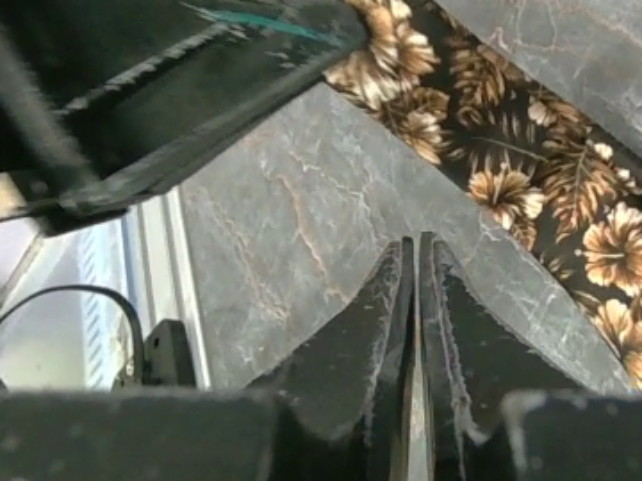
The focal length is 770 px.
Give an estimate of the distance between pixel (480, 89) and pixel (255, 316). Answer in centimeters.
20.5 cm
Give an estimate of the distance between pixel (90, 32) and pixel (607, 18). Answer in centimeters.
15.9 cm
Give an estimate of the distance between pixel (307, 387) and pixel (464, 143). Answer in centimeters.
13.6 cm
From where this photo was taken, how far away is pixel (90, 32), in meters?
0.208 m
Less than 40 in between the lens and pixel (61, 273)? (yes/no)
yes
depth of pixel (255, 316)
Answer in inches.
14.9 in
